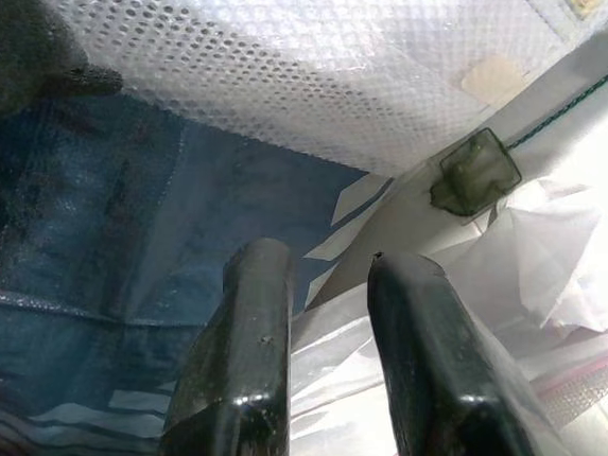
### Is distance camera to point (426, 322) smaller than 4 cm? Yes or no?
no

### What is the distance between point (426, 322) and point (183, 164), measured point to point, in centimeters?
~26.0 cm

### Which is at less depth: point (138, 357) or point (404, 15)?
point (404, 15)

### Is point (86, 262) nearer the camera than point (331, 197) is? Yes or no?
yes

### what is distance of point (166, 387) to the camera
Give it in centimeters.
~48.1 cm

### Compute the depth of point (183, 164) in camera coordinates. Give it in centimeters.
~29.9 cm

